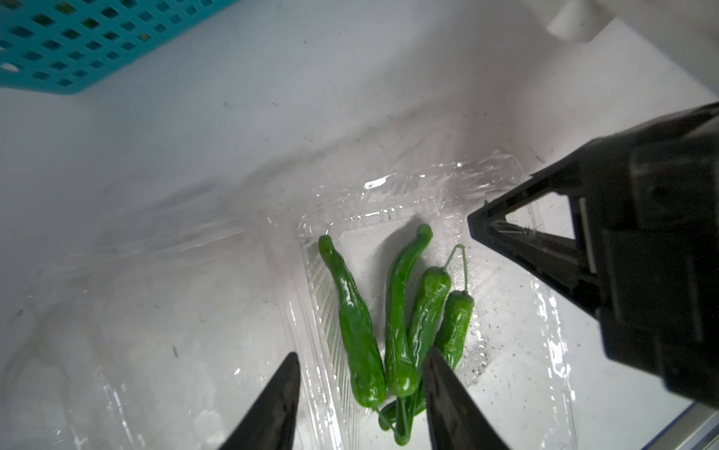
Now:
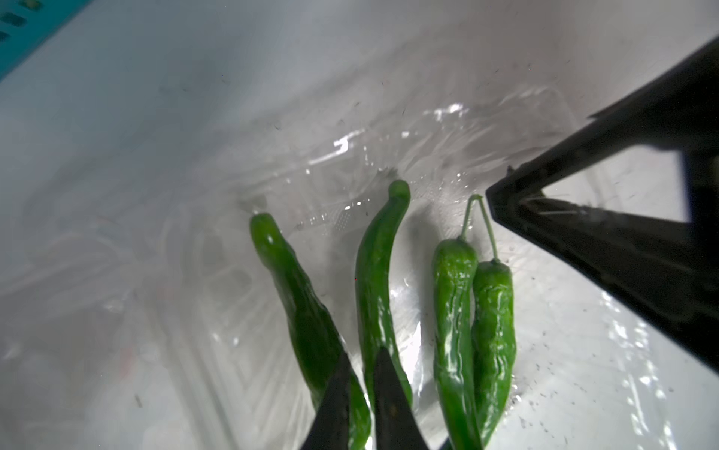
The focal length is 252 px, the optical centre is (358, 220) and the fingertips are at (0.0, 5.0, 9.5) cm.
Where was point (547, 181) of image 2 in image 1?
[506, 211]
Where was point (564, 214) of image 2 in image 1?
[514, 233]
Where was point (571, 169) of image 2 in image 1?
[520, 203]
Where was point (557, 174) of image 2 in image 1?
[513, 206]
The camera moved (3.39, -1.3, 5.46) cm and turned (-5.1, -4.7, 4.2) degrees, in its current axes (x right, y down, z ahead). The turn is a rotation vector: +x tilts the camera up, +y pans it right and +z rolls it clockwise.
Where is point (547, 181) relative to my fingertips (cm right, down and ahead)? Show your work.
In image 1: (506, 211)
Lens distortion: small
Corrected for the turn = (506, 211) rotated by (5.1, 4.7, -4.2) degrees = (535, 175)
Parallax in x = 535 - 547 = -12 px
Pixels from centre = 535 - 358 = 177 px
Depth = (focal length × move right - pixels from centre × move ahead) / parallax = (252 × 3.39 - 177 × 5.46) / (-12) = (854.28 - 966.42) / (-12) = -112.14 / (-12) = 9.3 cm
Right of the camera = (x - centre x) × depth / focal length = (547 - 358) × 9.3 / 252 = 7.0 cm
Down from the camera = (y - centre y) × depth / focal length = (181 - 220) × 9.3 / 252 = -1.4 cm
Offset = (right, down, depth) - fingertips = (7.0, -1.4, 9.3) - (0.0, 5.0, 9.5) = (7.0, -6.4, -0.2) cm
Between the fingers? no
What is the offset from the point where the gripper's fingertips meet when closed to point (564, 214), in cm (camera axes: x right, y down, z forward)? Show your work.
In image 1: (514, 233)
Lens distortion: small
Corrected for the turn = (514, 233) rotated by (5.1, 4.7, -4.2) degrees = (544, 198)
Parallax in x = 544 - 564 = -20 px
Pixels from centre = 544 - 358 = 186 px
Depth = (focal length × move right - pixels from centre × move ahead) / parallax = (252 × 3.39 - 186 × 5.46) / (-20) = (854.28 - 1015.56) / (-20) = -161.28 / (-20) = 8.1 cm
Right of the camera = (x - centre x) × depth / focal length = (564 - 358) × 8.1 / 252 = 6.6 cm
Down from the camera = (y - centre y) × depth / focal length = (214 - 220) × 8.1 / 252 = -0.2 cm
Offset = (right, down, depth) - fingertips = (6.6, -0.2, 8.1) - (0.0, 5.0, 9.5) = (6.6, -5.2, -1.4) cm
Between the fingers? no
